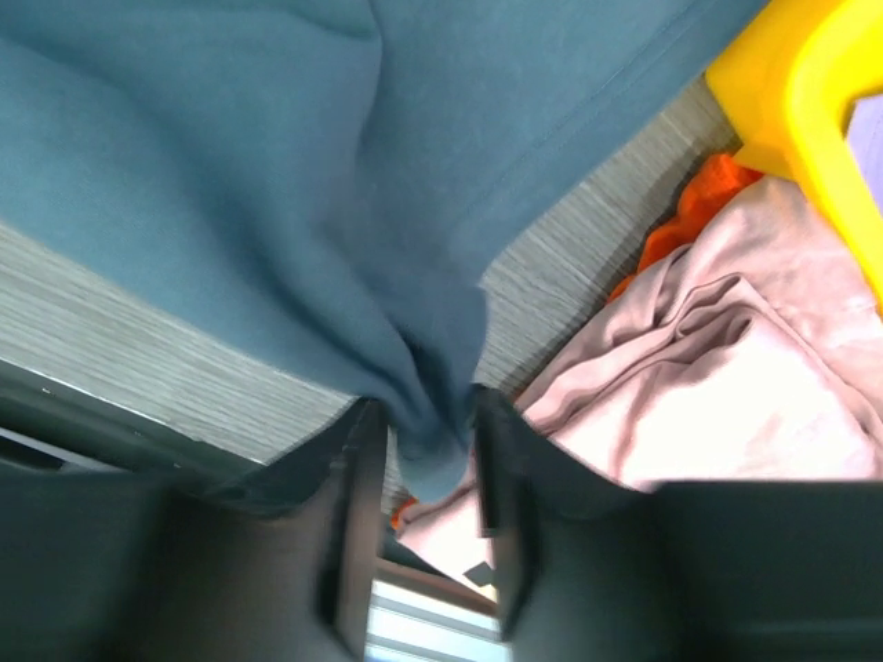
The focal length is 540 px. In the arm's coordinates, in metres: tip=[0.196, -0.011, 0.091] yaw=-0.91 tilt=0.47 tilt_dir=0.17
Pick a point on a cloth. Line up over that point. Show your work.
Cloth: pixel (305, 175)
Where the gripper would land: (409, 335)
Error right in the picture ≈ -0.029 m
Error up in the picture ≈ 0.049 m
Picture right, in the arm's axes = (cos(yaw), sin(yaw)) = (cos(-0.91), sin(-0.91)) = (0.614, -0.790)
Picture up, in the arm's axes = (-sin(yaw), cos(yaw)) = (0.790, 0.614)
Move = error right × picture right + error up × picture up = -0.029 × (0.614, -0.790) + 0.049 × (0.790, 0.614) = (0.021, 0.053) m
Goal = tip + move = (0.196, -0.011) + (0.021, 0.053) = (0.217, 0.042) m
Length of the move = √(0.021² + 0.053²) = 0.057 m
Lined up already (within 0.02 m)? 0.057 ≥ 0.02, so no
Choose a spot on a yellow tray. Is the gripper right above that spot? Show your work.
Yellow tray: pixel (792, 75)
Where the gripper would land: (409, 335)
Error right in the picture ≈ 0.106 m
Error up in the picture ≈ 0.081 m
Picture right, in the arm's axes = (cos(yaw), sin(yaw)) = (cos(-0.91), sin(-0.91)) = (0.614, -0.790)
Picture up, in the arm's axes = (-sin(yaw), cos(yaw)) = (0.790, 0.614)
Move = error right × picture right + error up × picture up = 0.106 × (0.614, -0.790) + 0.081 × (0.790, 0.614) = (0.129, -0.034) m
Goal = tip + move = (0.196, -0.011) + (0.129, -0.034) = (0.325, -0.045) m
Length of the move = √(0.129² + (-0.034)²) = 0.133 m
Lined up (within 0.02 m)? 0.133 ≥ 0.02, so no
